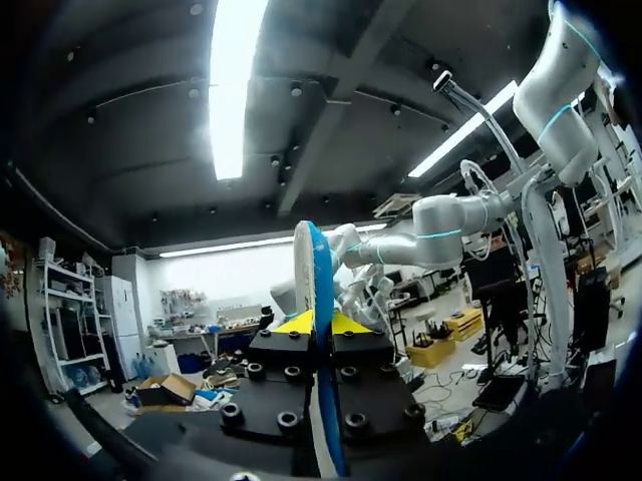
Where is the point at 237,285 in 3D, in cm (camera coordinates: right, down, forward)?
(-191.8, 112.5, 438.5)

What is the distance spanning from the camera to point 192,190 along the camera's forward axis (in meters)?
3.49

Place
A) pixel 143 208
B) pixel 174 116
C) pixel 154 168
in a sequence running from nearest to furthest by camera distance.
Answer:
pixel 174 116
pixel 154 168
pixel 143 208

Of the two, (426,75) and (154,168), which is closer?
(426,75)

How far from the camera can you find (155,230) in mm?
3784

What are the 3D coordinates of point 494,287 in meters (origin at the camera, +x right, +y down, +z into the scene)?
(1.124, 0.344, 1.027)

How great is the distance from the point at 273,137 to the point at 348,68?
1.64 metres

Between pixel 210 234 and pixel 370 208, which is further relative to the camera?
pixel 370 208

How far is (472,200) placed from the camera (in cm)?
52.9

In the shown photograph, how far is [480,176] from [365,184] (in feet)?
14.74

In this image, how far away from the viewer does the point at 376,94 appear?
248.0 cm

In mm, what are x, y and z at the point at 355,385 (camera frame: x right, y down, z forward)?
(12, 54, 62)

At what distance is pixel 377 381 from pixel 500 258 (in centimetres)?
143.8

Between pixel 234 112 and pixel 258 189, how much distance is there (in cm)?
287.5

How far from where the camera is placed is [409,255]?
0.52 m

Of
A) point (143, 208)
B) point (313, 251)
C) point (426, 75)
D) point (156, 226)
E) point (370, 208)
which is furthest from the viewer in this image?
point (370, 208)

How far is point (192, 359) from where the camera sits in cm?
300.7

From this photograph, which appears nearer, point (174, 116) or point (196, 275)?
point (174, 116)

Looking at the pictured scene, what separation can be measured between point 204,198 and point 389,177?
14.109 feet

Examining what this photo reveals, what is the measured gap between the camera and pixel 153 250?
3.71 meters

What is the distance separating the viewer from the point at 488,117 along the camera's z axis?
57.0 cm

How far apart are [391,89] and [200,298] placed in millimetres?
5373

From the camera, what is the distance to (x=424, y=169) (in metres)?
3.27
